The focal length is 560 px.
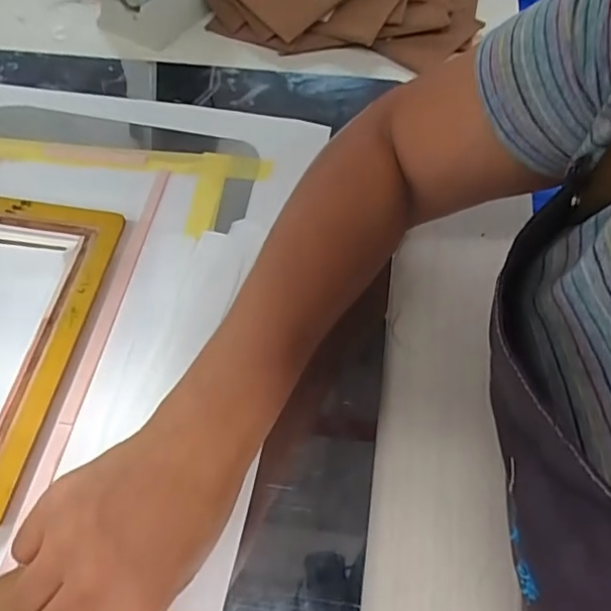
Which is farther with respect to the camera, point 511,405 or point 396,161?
point 396,161

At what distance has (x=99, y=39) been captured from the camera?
0.619 meters

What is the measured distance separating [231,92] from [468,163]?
0.288m

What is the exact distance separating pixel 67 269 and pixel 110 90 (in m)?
0.214

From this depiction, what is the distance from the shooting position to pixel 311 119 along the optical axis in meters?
0.500

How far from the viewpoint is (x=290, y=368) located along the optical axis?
1.013 feet

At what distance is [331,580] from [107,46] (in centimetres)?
58.4

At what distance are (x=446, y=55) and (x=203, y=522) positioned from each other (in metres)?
0.510

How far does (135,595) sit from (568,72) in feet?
1.007

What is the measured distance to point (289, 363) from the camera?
0.309 metres

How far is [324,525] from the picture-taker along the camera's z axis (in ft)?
1.091

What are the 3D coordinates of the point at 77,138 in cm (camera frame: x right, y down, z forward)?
(-20.5, -15.1, 50.4)

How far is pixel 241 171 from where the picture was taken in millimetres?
471

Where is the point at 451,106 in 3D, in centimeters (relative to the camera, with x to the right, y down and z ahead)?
(8.6, -11.8, 32.8)

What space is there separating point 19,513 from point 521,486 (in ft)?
0.928

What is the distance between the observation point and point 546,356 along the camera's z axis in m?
0.277

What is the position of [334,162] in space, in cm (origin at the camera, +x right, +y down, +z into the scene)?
(1.8, -9.0, 35.2)

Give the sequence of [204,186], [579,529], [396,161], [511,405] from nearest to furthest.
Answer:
[579,529]
[511,405]
[396,161]
[204,186]

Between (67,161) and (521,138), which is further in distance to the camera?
(67,161)

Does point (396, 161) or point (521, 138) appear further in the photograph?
point (396, 161)

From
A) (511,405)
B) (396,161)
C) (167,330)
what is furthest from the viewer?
(167,330)

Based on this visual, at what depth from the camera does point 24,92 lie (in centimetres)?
53.0

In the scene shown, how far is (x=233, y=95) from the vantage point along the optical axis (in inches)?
21.13
